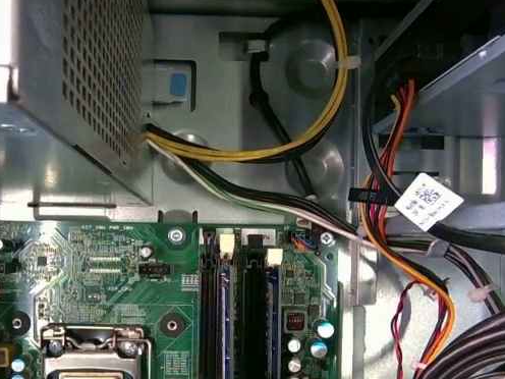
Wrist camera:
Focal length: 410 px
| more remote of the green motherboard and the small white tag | The green motherboard |
